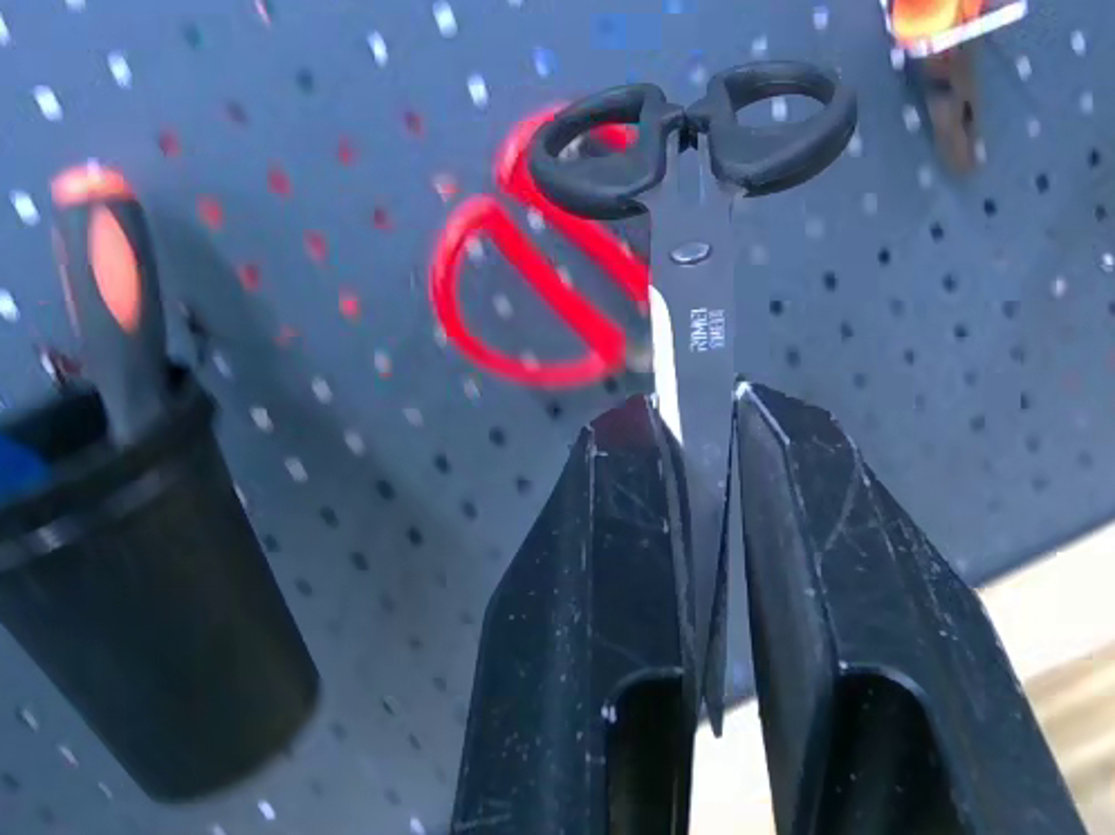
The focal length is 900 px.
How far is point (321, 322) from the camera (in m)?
0.304
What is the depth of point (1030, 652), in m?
0.392
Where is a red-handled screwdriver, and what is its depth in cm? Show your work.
Pixel: (99, 232)
Opposite edges: (71, 312), (158, 291)
Span in the image = √((158 − 71)² + (312 − 291)²) = 89 px
Physical span ≈ 2.4 cm
Distance from the camera = focal length × physical span ÷ span in the image = 900 × 2.4 ÷ 89 = 24.3 cm
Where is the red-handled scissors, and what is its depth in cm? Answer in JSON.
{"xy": [478, 216], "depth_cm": 30.0}
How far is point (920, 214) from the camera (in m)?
0.343
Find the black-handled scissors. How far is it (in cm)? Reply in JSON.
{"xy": [757, 160], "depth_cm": 14.1}
